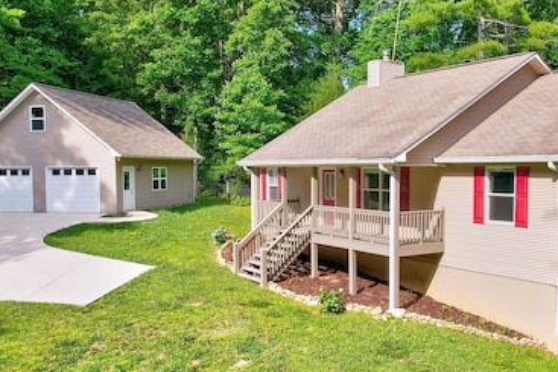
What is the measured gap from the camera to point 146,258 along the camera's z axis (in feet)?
52.4

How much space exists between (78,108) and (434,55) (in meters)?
17.3

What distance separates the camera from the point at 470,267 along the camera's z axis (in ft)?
38.5

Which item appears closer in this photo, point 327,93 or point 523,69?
point 523,69

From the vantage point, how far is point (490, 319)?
11.2 meters

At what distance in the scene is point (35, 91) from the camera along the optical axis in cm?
2544

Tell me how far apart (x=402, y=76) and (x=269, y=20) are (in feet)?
52.2

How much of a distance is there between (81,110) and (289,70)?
14.0m

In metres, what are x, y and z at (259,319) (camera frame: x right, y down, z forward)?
(-0.38, 2.74, 10.79)

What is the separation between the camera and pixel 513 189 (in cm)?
1107

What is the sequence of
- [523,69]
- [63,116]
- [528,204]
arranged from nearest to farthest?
[528,204]
[523,69]
[63,116]

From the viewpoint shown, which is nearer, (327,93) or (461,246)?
(461,246)

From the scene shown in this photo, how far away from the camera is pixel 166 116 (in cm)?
3974

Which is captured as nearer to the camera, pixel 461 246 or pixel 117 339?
pixel 117 339

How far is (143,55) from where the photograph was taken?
3909 cm

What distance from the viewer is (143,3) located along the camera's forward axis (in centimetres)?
3846

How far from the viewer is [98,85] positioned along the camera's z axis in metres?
38.5

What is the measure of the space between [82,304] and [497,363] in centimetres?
832

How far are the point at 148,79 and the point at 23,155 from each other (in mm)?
11356

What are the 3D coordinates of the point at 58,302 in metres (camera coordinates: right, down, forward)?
(-4.54, 2.45, 11.50)

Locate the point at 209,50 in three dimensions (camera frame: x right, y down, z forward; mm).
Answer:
(-4345, -8628, 34576)

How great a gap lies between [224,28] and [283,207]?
2306 cm

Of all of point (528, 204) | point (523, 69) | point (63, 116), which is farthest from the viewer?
point (63, 116)
